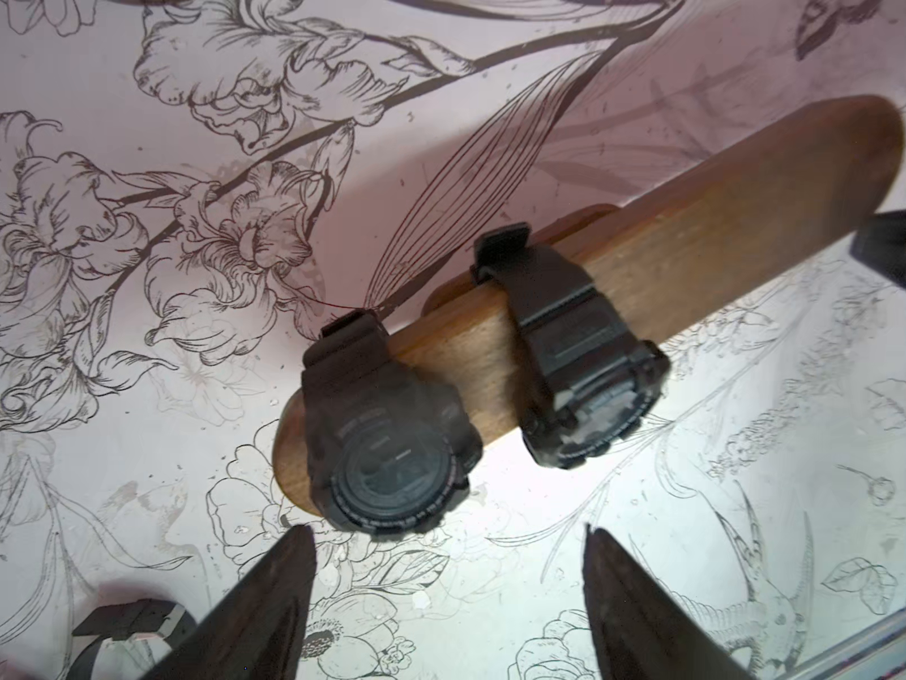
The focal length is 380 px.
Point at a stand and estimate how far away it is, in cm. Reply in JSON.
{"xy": [691, 253], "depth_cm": 13.3}
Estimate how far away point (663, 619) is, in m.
0.06
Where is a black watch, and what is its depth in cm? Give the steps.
Position in the image: (390, 447)
Edge pixels: (301, 375), (447, 509)
Span in pixels = √((447 − 301)² + (509 − 375)²) = 198 px
Real span ≈ 5.8 cm
Depth = focal length × real span ÷ span in pixels = 380 × 5.8 ÷ 198 = 11.1 cm
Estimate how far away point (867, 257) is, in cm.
13.7
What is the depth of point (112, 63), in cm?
17.6
